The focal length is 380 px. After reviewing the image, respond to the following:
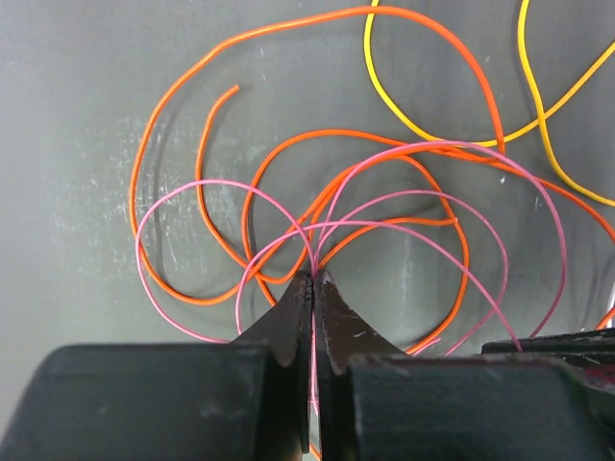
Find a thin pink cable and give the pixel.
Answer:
[220,181]

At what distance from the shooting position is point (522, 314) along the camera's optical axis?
153 millimetres

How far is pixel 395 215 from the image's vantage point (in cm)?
14.5

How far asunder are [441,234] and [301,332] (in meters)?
0.084

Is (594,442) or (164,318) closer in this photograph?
(594,442)

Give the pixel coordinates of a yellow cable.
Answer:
(390, 101)

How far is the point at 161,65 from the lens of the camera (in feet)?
0.444

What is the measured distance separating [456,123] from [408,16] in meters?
0.041

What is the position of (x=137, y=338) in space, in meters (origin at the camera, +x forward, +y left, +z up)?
(0.161, 0.075, -0.046)

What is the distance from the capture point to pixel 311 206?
14.5 centimetres

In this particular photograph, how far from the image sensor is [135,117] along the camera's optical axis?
14.0 cm

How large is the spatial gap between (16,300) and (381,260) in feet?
0.508

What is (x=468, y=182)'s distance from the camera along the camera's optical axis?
0.142m

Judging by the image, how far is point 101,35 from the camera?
0.438 ft

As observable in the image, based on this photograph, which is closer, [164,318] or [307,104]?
[307,104]

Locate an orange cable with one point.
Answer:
(326, 132)

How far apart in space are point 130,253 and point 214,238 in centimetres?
3.6

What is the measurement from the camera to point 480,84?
132 millimetres

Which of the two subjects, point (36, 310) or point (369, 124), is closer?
point (369, 124)

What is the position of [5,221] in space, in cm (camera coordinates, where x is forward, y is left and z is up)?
(15.1, 12.5, 0.4)
